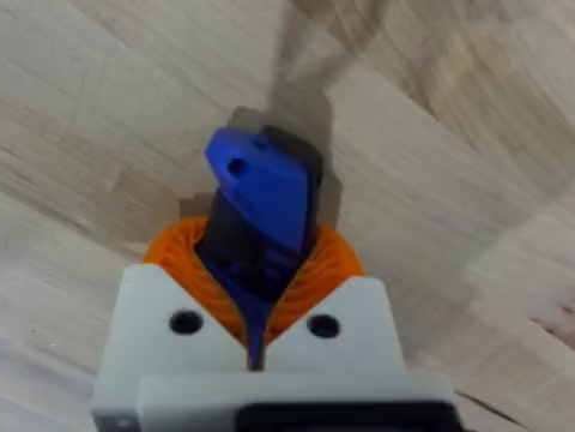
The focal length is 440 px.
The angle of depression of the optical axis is 59 deg.
